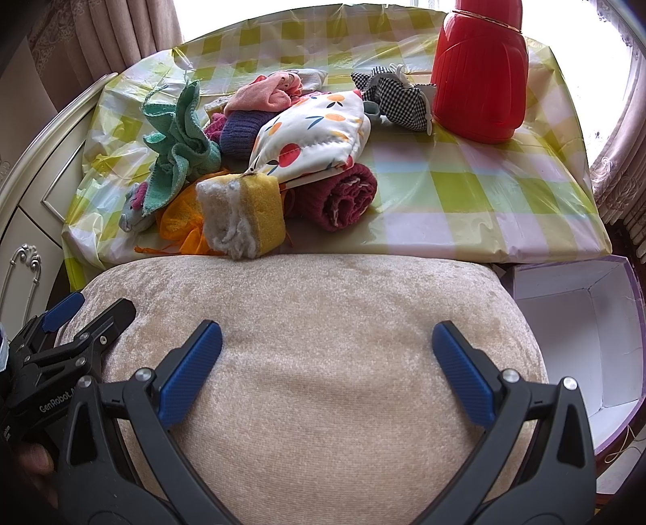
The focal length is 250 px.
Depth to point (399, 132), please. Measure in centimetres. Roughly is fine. About 28 centimetres from the camera.
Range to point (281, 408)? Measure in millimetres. It's 84 millimetres away.
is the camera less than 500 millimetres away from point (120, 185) Yes
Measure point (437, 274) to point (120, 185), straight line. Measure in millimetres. Straight line: 478 millimetres.
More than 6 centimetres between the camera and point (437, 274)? Yes
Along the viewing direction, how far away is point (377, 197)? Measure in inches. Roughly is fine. It's 9 inches away.
